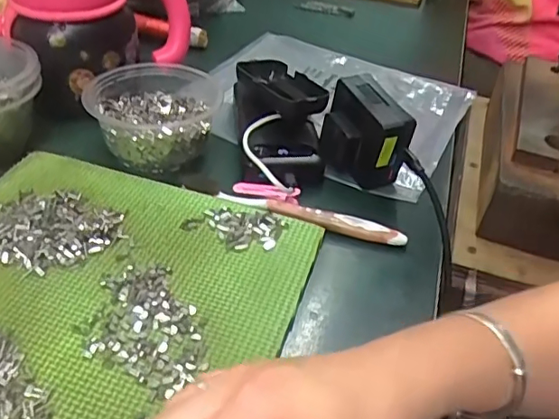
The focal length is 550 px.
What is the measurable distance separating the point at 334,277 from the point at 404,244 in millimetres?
69

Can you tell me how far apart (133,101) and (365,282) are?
0.28m

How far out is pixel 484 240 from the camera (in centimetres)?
46.3

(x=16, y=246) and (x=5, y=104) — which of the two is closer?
(x=16, y=246)

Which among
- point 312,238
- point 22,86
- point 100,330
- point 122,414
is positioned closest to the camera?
point 122,414

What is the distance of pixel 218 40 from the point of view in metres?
0.85

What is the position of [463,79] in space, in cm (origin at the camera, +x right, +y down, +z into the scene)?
(36.7, -25.8, 110.3)

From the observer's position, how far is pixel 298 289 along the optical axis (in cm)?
38.2

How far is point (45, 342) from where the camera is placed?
0.33 metres

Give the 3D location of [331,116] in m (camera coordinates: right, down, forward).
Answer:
(0.047, -0.083, 0.496)

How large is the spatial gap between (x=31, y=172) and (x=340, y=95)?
27.4 cm

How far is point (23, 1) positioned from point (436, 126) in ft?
1.39

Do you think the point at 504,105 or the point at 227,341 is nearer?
the point at 227,341

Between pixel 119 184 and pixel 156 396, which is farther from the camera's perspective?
pixel 119 184

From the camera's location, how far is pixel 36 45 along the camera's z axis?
1.701 ft

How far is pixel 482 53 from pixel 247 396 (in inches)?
37.72

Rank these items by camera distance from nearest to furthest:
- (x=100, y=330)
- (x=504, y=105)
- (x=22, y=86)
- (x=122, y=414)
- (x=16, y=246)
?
(x=122, y=414), (x=100, y=330), (x=16, y=246), (x=22, y=86), (x=504, y=105)

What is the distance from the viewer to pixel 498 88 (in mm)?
561

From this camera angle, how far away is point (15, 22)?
50.6 cm

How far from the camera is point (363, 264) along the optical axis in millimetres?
418

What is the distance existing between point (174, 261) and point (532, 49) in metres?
0.81

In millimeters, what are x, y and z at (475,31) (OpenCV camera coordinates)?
(359, -327, 1013)

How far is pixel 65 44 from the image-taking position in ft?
1.63
